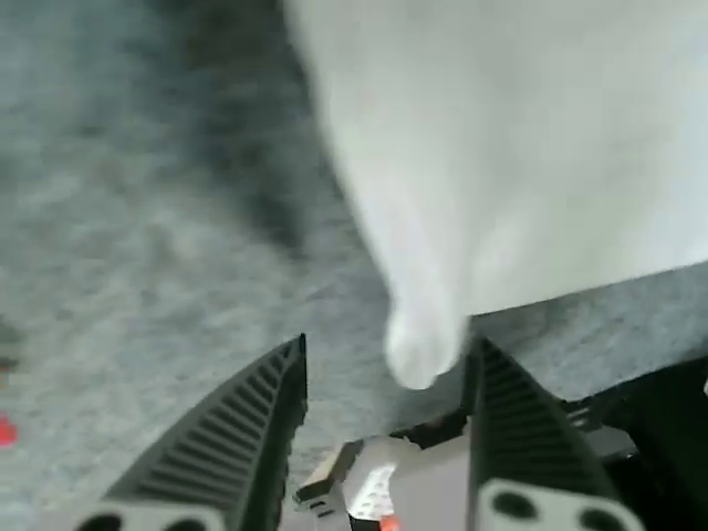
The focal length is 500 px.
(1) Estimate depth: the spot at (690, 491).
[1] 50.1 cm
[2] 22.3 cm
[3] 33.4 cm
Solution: 2
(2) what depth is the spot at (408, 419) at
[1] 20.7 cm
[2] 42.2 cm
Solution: 1
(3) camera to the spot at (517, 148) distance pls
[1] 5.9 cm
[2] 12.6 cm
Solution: 2
